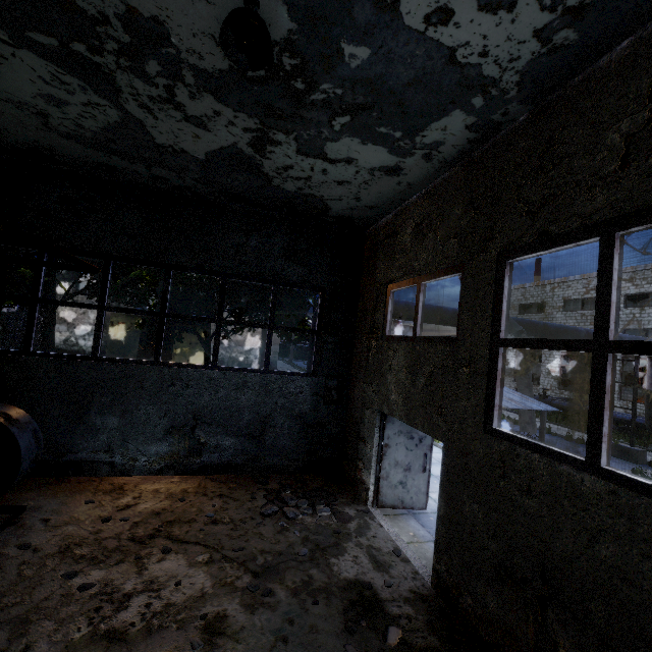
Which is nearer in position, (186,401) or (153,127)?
(153,127)

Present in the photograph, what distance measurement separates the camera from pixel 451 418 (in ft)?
16.6

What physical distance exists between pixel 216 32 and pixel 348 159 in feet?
9.11

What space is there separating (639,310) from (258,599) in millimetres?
29596

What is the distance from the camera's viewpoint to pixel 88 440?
740 centimetres

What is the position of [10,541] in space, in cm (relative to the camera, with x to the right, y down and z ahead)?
(-491, 335, 507)

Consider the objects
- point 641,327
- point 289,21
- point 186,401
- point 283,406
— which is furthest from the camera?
point 641,327

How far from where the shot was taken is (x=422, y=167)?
5879 millimetres

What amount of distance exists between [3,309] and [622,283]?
49078 millimetres

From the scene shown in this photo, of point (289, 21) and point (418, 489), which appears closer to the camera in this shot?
point (289, 21)

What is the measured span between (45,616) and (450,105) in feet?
26.7

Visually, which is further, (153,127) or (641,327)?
(641,327)

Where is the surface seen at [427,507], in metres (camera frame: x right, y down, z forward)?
(2.44, 4.37, 7.84)

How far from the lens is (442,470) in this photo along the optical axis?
16.8 feet

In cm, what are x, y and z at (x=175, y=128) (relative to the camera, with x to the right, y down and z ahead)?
(-254, -333, 551)

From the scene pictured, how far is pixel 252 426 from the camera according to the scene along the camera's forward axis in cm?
843

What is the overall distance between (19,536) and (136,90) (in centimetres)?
711

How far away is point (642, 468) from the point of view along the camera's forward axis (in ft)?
43.1

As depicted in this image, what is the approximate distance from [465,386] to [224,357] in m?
27.6

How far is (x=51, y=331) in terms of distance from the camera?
40.0 ft

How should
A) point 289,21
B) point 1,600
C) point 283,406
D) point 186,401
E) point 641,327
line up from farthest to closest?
1. point 641,327
2. point 283,406
3. point 186,401
4. point 1,600
5. point 289,21

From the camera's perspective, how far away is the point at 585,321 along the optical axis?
26109 mm

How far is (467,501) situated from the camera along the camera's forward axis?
14.9 feet
